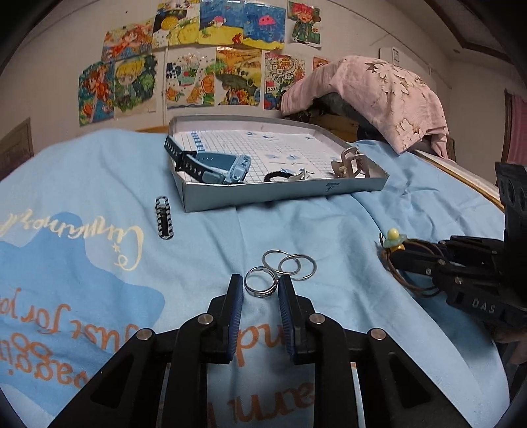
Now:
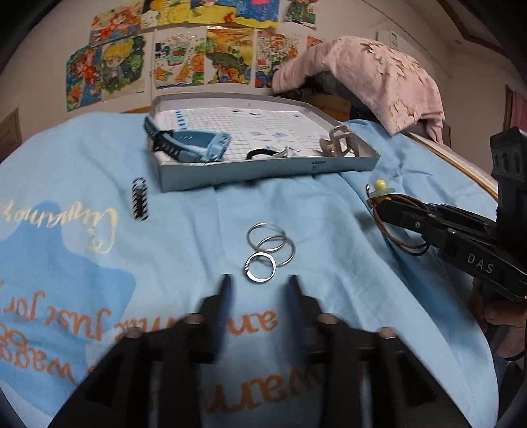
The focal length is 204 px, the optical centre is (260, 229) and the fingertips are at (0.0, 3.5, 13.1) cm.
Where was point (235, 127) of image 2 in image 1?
[251, 149]
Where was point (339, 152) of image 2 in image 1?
[350, 173]
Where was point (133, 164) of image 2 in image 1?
[154, 183]
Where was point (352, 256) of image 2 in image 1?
[365, 271]
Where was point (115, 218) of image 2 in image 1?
[141, 235]
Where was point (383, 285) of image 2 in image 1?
[394, 295]
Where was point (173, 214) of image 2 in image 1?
[197, 234]
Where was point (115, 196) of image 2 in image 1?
[140, 214]
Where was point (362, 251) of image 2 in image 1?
[374, 267]
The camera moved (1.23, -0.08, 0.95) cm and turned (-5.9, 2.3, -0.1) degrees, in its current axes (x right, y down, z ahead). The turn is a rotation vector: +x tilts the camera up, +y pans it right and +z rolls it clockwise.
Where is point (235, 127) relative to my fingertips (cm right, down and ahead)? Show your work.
Match in image 1: (251, 149)
Lens distortion: small
Without the rotation = (251, 149) rotated by (5.9, -2.3, 0.1) degrees = (242, 123)
Parallax in x = 242 − 235 = 7 px, too small to triangulate
Depth ≈ 28.8 cm
Right of the camera ≈ -3.9 cm
Down from the camera ≈ -16.0 cm
From the fingertips = (right, down, depth) − fingertips = (-3.9, -16.0, 28.8) − (0.0, 3.5, 13.1) = (-3.9, -19.5, 15.7) cm
Would the fingertips close on that exact spot? no
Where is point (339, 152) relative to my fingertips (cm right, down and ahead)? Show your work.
Match in image 1: (350, 173)
Lens distortion: too large to triangulate
Depth ≈ 27.0 cm
Right of the camera ≈ 11.7 cm
Down from the camera ≈ -11.5 cm
From the fingertips = (right, down, depth) − fingertips = (11.7, -11.5, 27.0) − (0.0, 3.5, 13.1) = (11.7, -15.0, 13.9) cm
Would the fingertips close on that exact spot? no
